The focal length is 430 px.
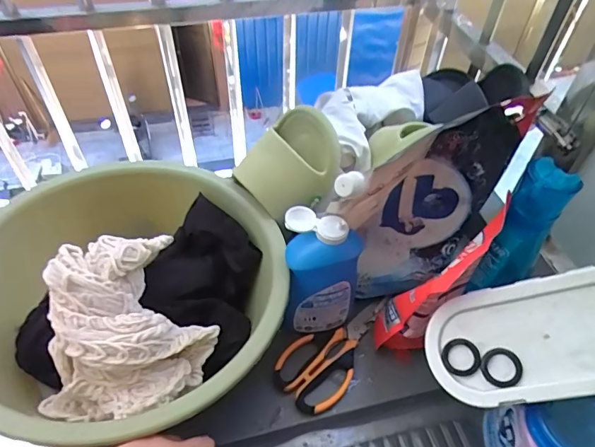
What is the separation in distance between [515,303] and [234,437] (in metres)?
0.332

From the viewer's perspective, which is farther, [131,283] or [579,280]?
[131,283]

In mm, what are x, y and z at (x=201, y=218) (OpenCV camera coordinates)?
(-123, -7, 557)

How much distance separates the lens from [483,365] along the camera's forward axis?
1.342 feet

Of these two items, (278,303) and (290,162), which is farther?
(290,162)

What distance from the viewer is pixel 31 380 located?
19.32 inches

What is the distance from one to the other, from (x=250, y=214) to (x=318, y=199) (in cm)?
8.5

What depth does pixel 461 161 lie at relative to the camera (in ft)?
1.616

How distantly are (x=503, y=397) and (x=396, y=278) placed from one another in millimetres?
204

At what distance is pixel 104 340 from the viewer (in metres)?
0.392

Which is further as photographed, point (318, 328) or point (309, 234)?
point (318, 328)

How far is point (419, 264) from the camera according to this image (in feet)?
1.849

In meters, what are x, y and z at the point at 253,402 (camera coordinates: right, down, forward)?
(-0.052, 0.210, 0.509)

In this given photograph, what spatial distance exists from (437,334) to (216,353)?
24.1cm

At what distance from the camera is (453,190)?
507mm

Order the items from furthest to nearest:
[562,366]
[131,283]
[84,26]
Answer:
[84,26]
[131,283]
[562,366]

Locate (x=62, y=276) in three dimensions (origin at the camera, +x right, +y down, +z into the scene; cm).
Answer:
(-21.7, 4.9, 39.8)

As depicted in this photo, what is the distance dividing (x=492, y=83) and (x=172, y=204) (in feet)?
1.535

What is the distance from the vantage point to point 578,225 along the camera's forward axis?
0.544m

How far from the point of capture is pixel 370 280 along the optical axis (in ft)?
1.877

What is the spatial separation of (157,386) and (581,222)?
53.2 cm

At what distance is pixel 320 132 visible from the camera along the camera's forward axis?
49.7 cm

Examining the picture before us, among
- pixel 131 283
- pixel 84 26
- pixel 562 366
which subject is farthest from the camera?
pixel 84 26
